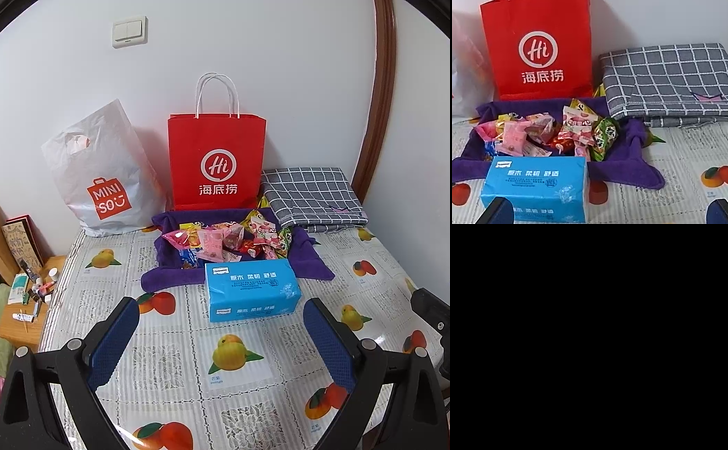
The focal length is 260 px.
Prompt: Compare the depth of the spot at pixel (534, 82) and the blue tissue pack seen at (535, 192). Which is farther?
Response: The spot at pixel (534, 82).

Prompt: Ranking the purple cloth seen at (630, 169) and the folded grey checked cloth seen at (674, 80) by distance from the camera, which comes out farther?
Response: The folded grey checked cloth.

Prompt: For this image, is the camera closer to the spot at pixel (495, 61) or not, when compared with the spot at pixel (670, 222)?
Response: No.

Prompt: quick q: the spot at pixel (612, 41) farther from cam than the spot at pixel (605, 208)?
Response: Yes.

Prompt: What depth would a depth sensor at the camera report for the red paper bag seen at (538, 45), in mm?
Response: Around 521 millimeters.

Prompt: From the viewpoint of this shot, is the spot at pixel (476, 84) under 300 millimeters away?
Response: No.

